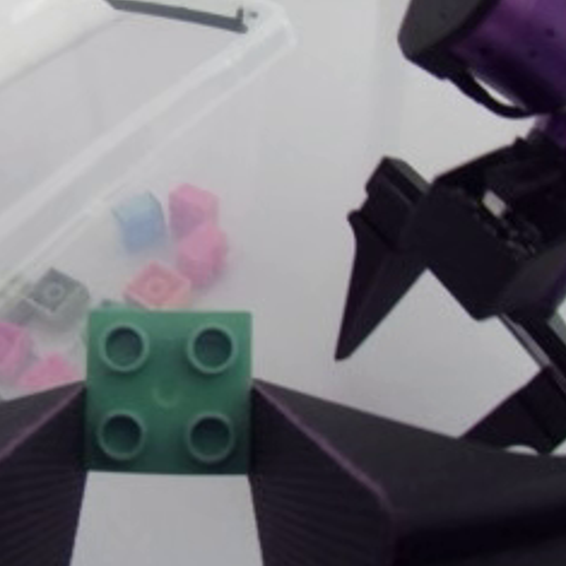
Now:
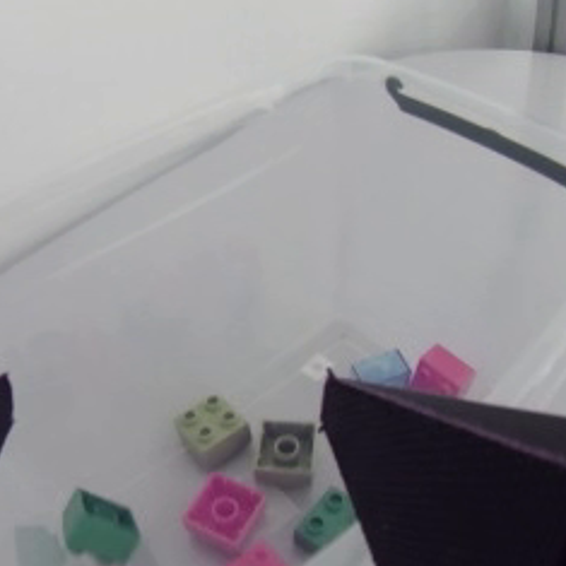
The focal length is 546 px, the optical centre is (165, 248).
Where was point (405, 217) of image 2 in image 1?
[137, 86]
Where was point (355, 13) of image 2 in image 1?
out of view
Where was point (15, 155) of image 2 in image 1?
out of view
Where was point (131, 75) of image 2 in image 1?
out of view
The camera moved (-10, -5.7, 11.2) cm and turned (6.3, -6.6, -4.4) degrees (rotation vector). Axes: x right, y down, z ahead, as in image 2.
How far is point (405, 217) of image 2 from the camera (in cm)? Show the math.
Same point in image 1: (137, 86)
Lens distortion: too large to triangulate
Estimated depth ≈ 27.9 cm
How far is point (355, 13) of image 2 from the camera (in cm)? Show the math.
Same point in image 1: out of view, so can't triangulate
Estimated depth ≈ 67.9 cm
